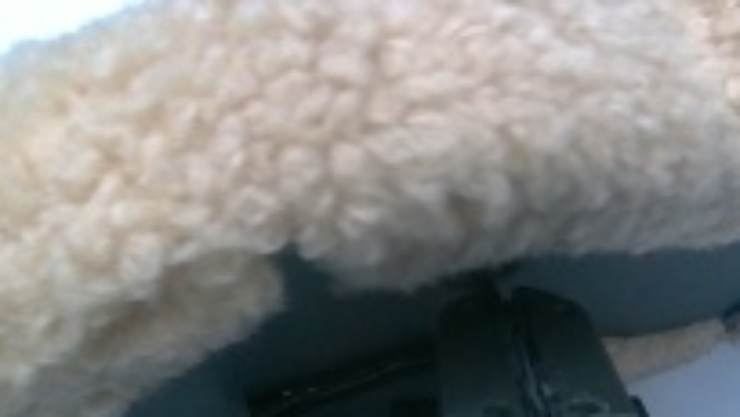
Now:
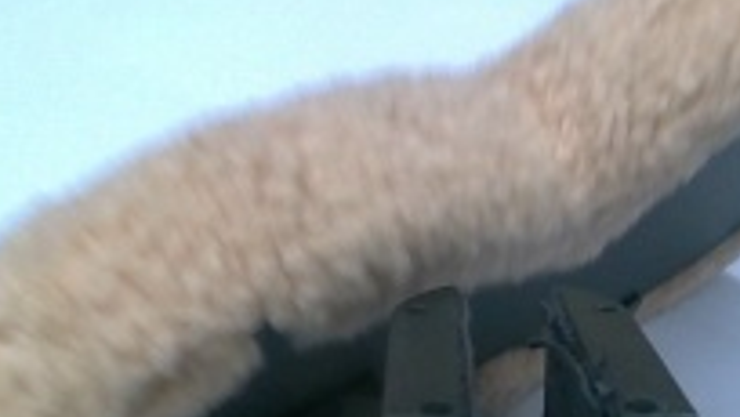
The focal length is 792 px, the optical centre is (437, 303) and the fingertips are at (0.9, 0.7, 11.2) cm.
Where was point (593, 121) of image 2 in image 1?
out of view
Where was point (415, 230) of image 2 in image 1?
[525, 152]
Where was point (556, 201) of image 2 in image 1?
[720, 148]
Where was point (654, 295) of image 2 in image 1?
out of view
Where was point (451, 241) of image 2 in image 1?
[573, 177]
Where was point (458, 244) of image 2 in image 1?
[581, 184]
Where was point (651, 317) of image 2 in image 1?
out of view
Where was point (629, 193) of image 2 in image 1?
out of view
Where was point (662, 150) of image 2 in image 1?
out of view
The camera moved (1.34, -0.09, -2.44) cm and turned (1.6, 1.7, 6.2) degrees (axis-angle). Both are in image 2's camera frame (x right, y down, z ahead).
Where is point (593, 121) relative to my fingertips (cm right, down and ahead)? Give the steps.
Match in image 1: out of view, so can't triangulate
Depth ≈ 11.8 cm
Right of the camera = (x - centre x) * depth / focal length = (593 - 437) * 11.8 / 792 = 2.3 cm
Down from the camera = (y - centre y) * depth / focal length = (121 - 303) * 11.8 / 792 = -2.7 cm
Offset = (right, down, depth) - fingertips = (2.3, -2.7, 11.8) - (0.9, 0.7, 11.2) = (1.4, -3.4, 0.6) cm
Between the fingers? no
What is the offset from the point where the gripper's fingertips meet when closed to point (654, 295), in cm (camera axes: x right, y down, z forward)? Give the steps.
Match in image 1: out of view, so can't triangulate
Depth ≈ 22.0 cm
Right of the camera = (x - centre x) * depth / focal length = (654 - 437) * 22.0 / 792 = 6.0 cm
Down from the camera = (y - centre y) * depth / focal length = (295 - 303) * 22.0 / 792 = -0.2 cm
Offset = (right, down, depth) - fingertips = (6.0, -0.2, 22.0) - (0.9, 0.7, 11.2) = (5.1, -0.9, 10.8) cm
Between the fingers? no
